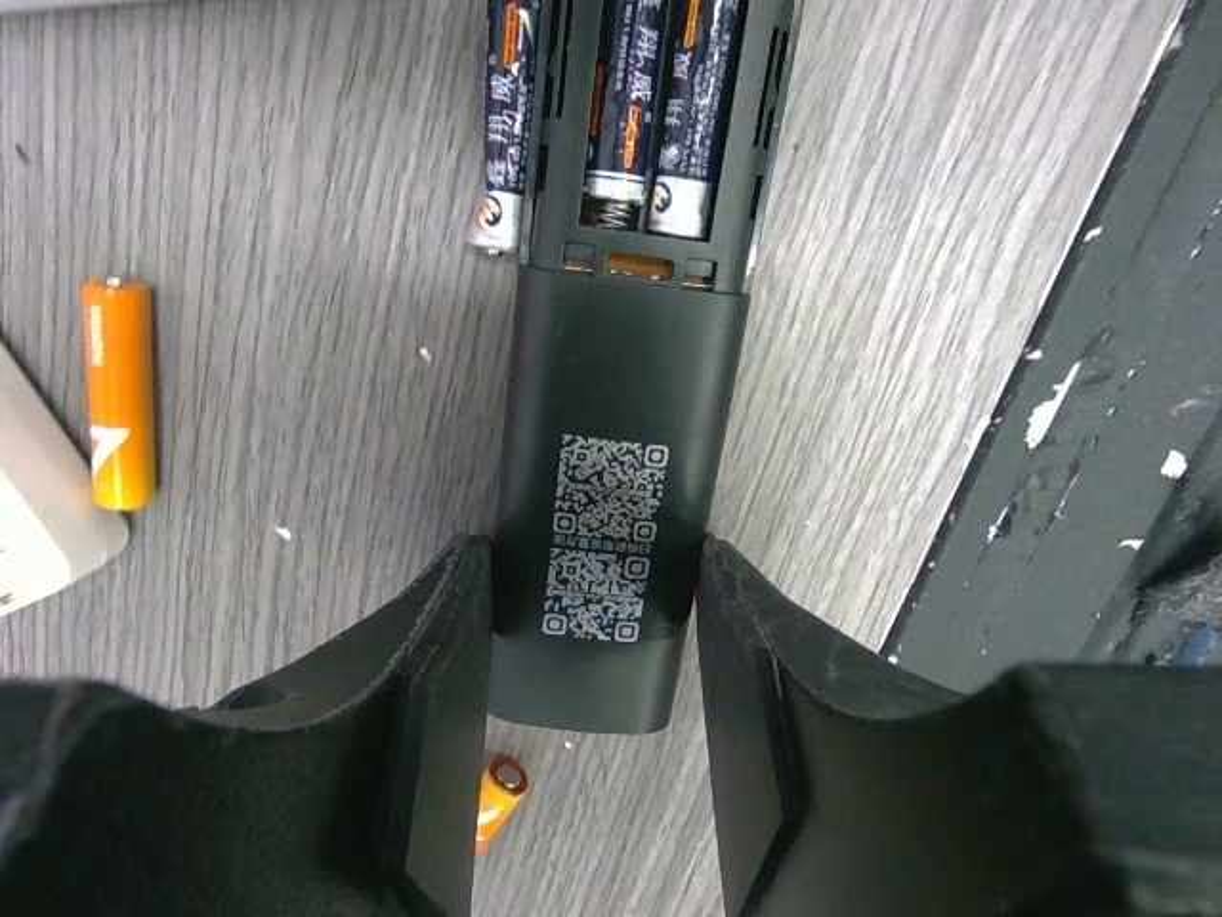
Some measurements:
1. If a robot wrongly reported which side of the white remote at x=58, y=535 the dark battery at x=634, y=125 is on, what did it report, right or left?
left
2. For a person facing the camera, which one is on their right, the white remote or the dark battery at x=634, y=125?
the white remote
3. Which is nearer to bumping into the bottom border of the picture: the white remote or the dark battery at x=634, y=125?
the white remote
